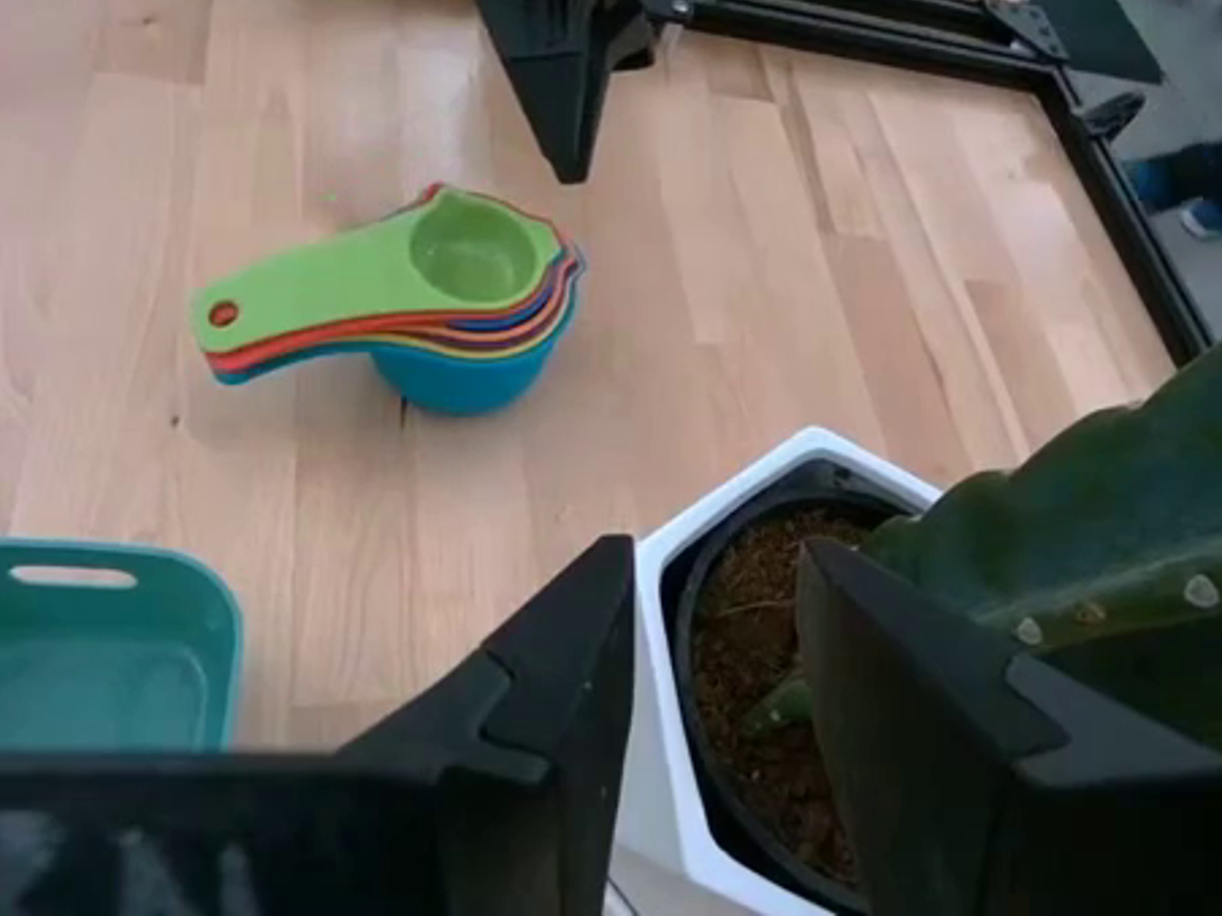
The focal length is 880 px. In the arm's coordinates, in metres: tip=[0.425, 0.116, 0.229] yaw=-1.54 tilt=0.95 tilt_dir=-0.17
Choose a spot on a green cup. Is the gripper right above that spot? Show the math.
Green cup: pixel (464, 253)
Going straight down, the gripper lands at: (479, 829)
Gap right in the picture: about -0.034 m
Gap up in the picture: about 0.198 m
Picture right, in the arm's axes = (cos(yaw), sin(yaw)) = (cos(-1.54), sin(-1.54)) = (0.031, -1.000)
Picture up, in the arm's axes = (-sin(yaw), cos(yaw)) = (1.000, 0.031)
Move = gap right * picture right + gap up * picture up = -0.034 * (0.031, -1.000) + 0.198 * (1.000, 0.031) = (0.197, 0.040) m
New position = tip + move = (0.425, 0.116) + (0.197, 0.040) = (0.622, 0.156) m
Length of the move = sqrt(0.197^2 + 0.040^2) = 0.201 m
Lined up (within 0.02 m)? 0.201 >= 0.02, so no
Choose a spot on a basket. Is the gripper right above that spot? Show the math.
Basket: pixel (17, 657)
Going straight down, the gripper lands at: (479, 829)
Gap right in the picture: about -0.156 m
Gap up in the picture: about 0.044 m
Picture right, in the arm's axes = (cos(yaw), sin(yaw)) = (cos(-1.54), sin(-1.54)) = (0.031, -1.000)
Picture up, in the arm's axes = (-sin(yaw), cos(yaw)) = (1.000, 0.031)
Move = gap right * picture right + gap up * picture up = -0.156 * (0.031, -1.000) + 0.044 * (1.000, 0.031) = (0.039, 0.157) m
New position = tip + move = (0.425, 0.116) + (0.039, 0.157) = (0.464, 0.273) m
Length of the move = sqrt(0.039^2 + 0.157^2) = 0.162 m
Lined up (within 0.02 m)? 0.162 >= 0.02, so no
